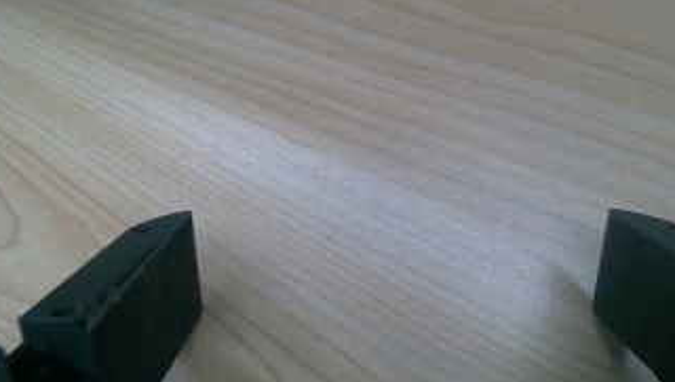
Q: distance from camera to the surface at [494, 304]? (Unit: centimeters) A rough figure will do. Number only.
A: 11
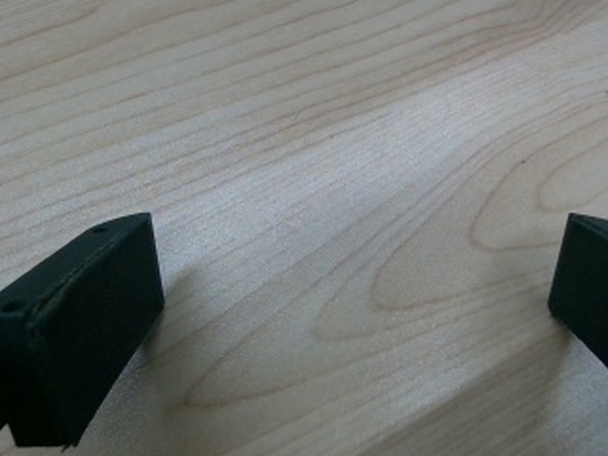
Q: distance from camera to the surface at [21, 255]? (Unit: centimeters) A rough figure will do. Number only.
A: 12
